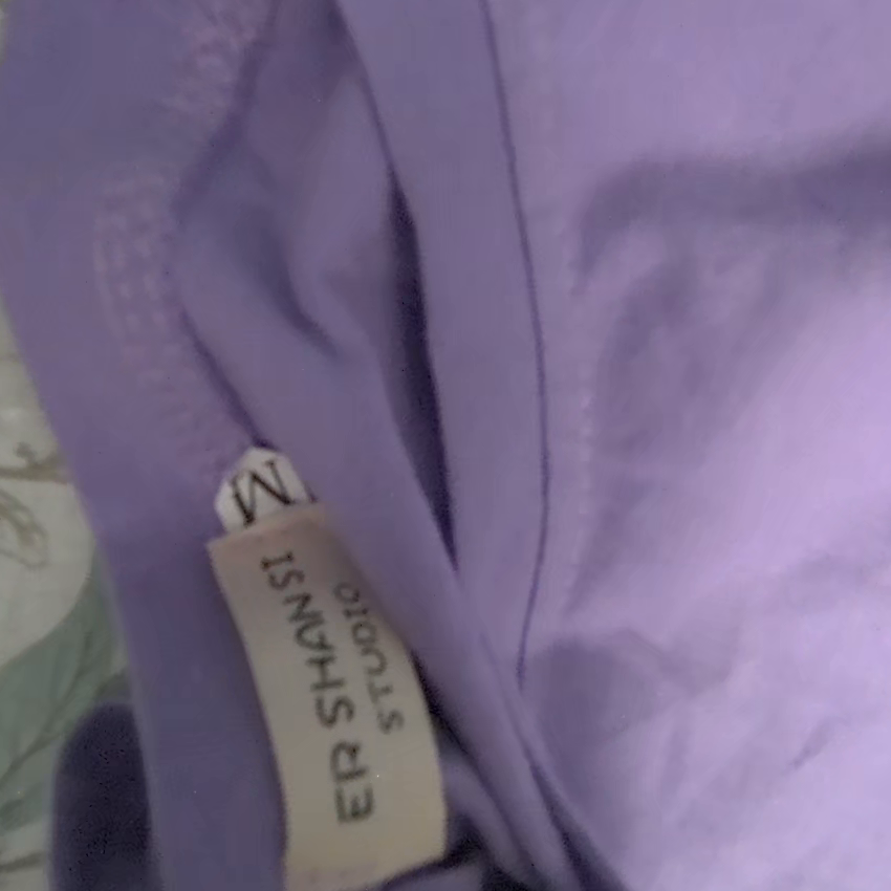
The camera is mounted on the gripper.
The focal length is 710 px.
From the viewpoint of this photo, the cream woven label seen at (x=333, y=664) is 8 centimetres away.
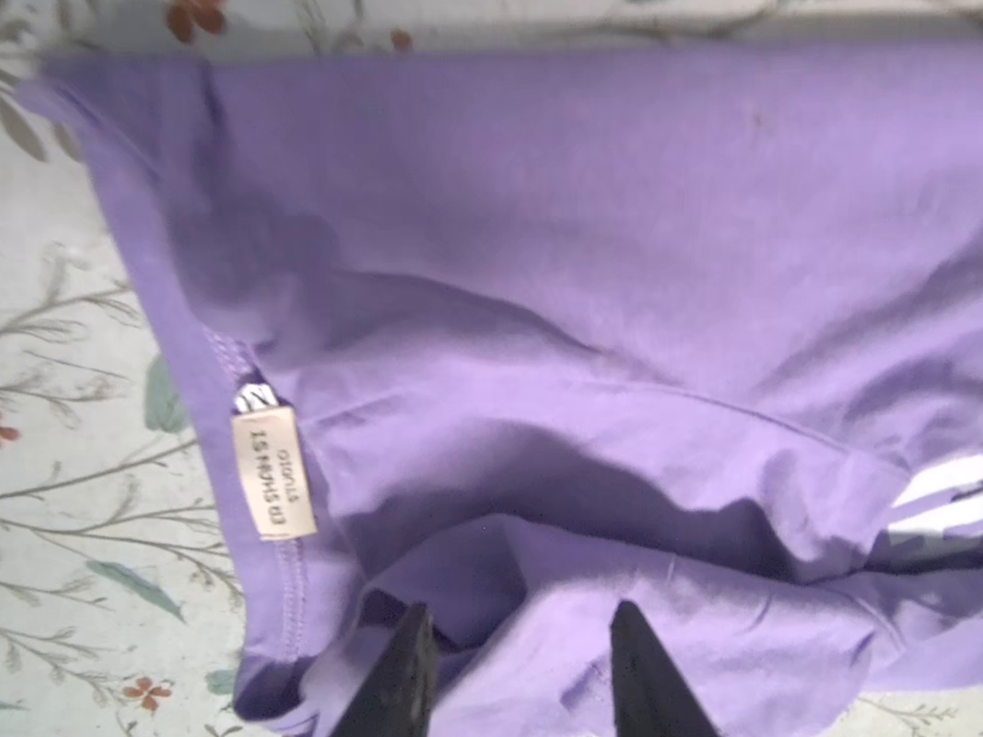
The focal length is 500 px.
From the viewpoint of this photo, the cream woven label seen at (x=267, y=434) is 14 centimetres away.
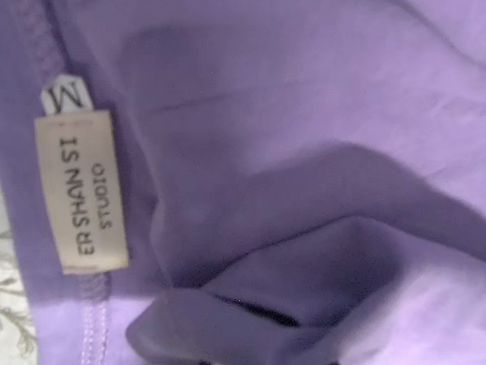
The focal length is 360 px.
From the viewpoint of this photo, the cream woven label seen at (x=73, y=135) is 8 centimetres away.
